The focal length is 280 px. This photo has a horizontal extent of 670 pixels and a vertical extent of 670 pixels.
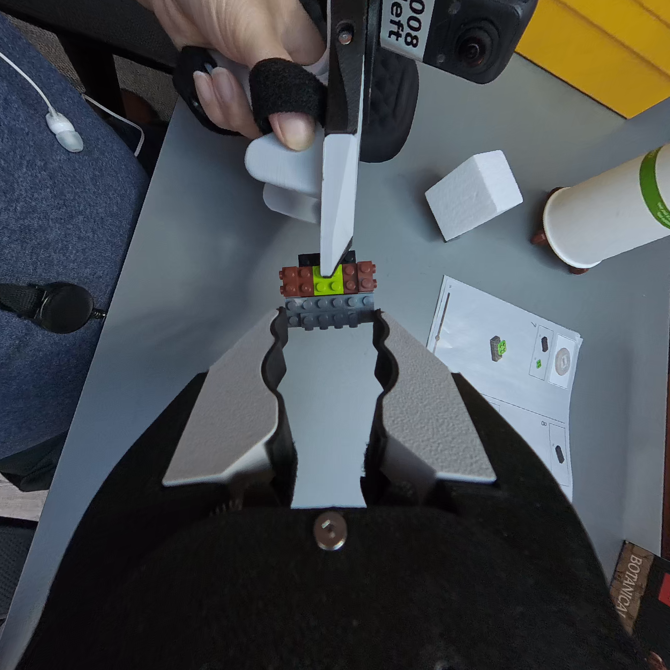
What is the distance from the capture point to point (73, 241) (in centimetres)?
17.7

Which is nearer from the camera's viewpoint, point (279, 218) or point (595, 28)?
point (279, 218)

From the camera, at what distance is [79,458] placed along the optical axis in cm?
18.5

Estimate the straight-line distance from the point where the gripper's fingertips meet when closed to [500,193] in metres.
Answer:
0.18

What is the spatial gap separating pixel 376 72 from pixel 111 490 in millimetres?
336

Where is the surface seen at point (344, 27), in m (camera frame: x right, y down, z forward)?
(0.004, -0.132, 0.121)

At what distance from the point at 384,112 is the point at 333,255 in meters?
0.19

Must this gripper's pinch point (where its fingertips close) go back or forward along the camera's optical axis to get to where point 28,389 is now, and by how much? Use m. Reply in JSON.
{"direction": "forward", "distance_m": 0.034}

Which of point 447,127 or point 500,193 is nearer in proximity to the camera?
point 500,193

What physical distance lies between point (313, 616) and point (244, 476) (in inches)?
1.23

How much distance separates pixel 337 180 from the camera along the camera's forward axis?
0.438ft

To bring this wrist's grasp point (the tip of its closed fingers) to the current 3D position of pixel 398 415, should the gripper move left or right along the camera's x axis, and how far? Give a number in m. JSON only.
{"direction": "right", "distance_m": 0.019}

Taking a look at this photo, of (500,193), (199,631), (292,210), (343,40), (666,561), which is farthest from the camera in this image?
(666,561)

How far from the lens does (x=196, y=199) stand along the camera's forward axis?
0.22 meters

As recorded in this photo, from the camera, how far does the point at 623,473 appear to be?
1.013 feet

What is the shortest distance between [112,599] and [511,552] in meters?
0.06

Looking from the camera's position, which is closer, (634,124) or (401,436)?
(401,436)

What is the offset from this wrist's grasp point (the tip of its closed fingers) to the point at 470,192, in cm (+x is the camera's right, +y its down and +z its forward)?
(11.0, -10.2, 7.3)

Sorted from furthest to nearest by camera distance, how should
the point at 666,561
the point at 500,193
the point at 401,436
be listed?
the point at 666,561 → the point at 500,193 → the point at 401,436

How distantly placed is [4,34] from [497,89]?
1.341ft

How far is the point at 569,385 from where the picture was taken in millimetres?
299

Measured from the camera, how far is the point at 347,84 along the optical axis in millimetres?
123

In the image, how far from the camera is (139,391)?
0.20m

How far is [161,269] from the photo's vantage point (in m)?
0.21

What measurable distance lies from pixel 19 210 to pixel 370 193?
23.9 centimetres

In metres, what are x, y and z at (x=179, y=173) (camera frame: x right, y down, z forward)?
(-0.120, -0.124, 0.216)

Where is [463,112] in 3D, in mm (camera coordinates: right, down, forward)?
(134, -232, 294)
